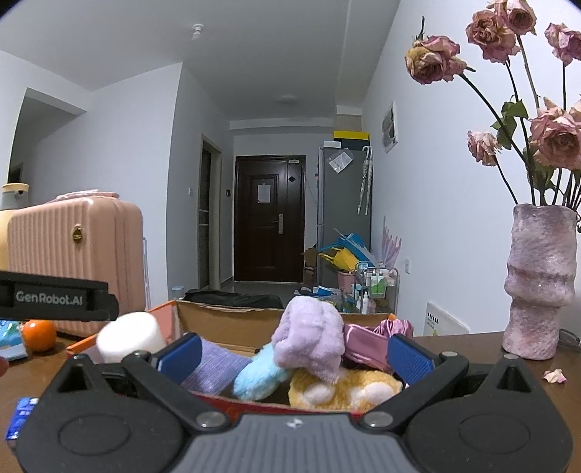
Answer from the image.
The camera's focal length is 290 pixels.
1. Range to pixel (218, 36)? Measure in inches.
84.6
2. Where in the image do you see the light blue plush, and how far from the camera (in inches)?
(257, 375), 9.8 inches
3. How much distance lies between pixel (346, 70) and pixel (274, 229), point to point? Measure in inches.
111.9
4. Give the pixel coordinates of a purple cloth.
(217, 366)
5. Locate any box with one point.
(226, 318)
